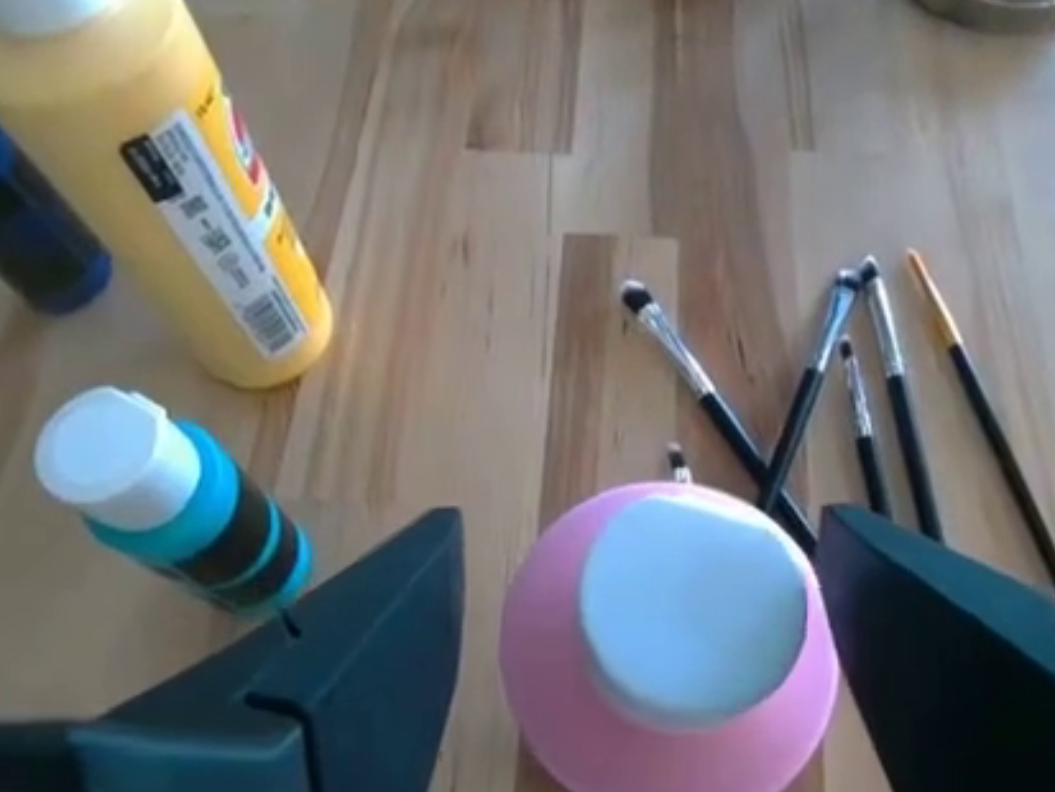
Question: Width across the white cap at pixel column 116, row 458, please. [mm] Tell me briefly.
Answer: 32 mm wide.

Question: Estimate how far from the lens the pink bottle at pixel column 667, row 645 is. [mm] Tell me briefly.
Answer: Roughly 93 mm.

